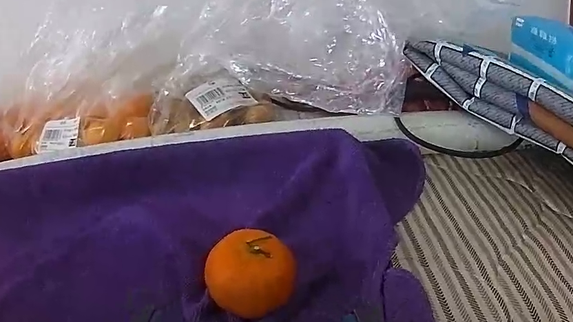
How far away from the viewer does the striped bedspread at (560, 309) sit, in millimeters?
176 mm.

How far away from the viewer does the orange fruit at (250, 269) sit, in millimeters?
186 mm.

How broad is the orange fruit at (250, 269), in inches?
About 1.7 in, judging by the image.

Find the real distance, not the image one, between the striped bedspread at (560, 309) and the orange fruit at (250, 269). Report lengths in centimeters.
They're about 16.5 cm apart.

